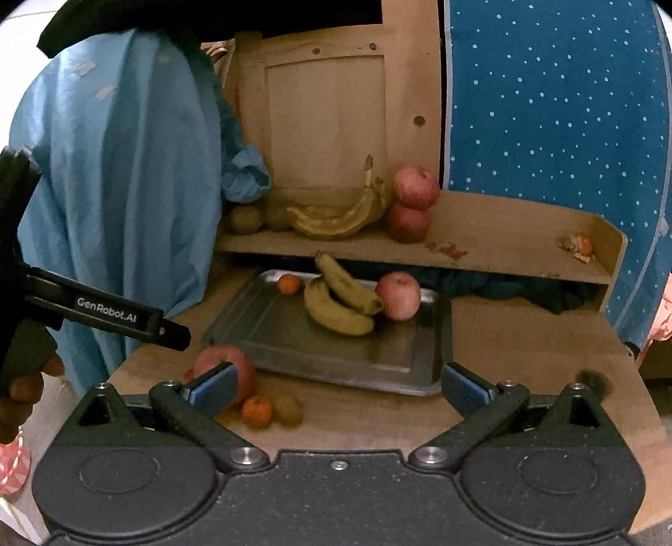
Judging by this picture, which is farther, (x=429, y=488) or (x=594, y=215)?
(x=594, y=215)

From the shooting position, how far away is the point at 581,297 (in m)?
0.386

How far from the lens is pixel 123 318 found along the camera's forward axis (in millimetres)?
134

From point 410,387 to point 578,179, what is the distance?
0.445 m

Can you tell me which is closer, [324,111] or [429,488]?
[429,488]

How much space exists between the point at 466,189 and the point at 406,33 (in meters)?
0.273

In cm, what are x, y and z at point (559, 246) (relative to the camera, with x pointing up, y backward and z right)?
(7.2, -43.7, 37.4)

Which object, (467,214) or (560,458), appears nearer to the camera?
(560,458)

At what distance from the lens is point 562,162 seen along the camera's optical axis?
1.269ft

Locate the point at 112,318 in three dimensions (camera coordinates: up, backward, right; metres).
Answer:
(-0.015, -0.131, -0.118)

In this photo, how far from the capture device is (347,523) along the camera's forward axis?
0.039m

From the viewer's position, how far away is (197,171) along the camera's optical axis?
42.9cm

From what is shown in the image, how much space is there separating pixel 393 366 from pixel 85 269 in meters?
0.397

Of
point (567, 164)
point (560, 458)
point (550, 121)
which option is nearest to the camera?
point (560, 458)

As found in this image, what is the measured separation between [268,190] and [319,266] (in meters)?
0.180

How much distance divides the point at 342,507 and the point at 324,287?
389 millimetres

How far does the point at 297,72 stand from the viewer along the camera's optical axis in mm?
426

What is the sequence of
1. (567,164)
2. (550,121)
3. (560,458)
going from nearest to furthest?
(560,458)
(550,121)
(567,164)

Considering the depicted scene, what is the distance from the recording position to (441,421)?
0.891ft

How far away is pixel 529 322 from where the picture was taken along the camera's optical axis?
0.385 m

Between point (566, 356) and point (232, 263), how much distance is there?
0.559m

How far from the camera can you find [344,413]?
0.949ft

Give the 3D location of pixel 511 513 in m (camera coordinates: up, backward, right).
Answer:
(-0.037, -0.036, 0.028)
